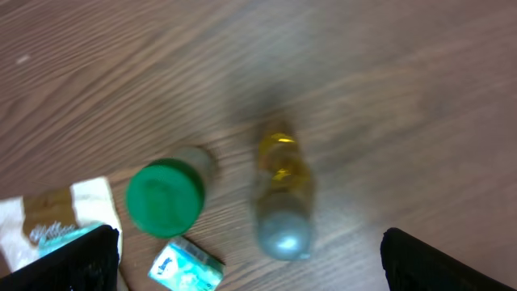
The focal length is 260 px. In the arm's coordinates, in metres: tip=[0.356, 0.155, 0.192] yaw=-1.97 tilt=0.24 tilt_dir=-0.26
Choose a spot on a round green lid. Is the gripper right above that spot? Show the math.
Round green lid: at (164, 194)
Going straight down, the gripper lands at: (262, 144)
Offset right in the image ≈ -0.080 m
Offset up in the image ≈ -0.031 m
Image right, in the arm's axes = (cos(yaw), sin(yaw)) = (cos(-1.97), sin(-1.97)) = (-0.389, -0.921)
Image up, in the arm's axes = (-sin(yaw), cos(yaw)) = (0.921, -0.389)
Move = offset right × image right + offset up × image up = -0.080 × (-0.389, -0.921) + (-0.031) × (0.921, -0.389) = (0.003, 0.086) m
Target = tip + move = (0.356, 0.155) + (0.003, 0.086) = (0.359, 0.241) m
Distance to move = √(0.003² + 0.086²) = 0.086 m
Lined up (within 0.02 m)? 0.086 ≥ 0.02, so no
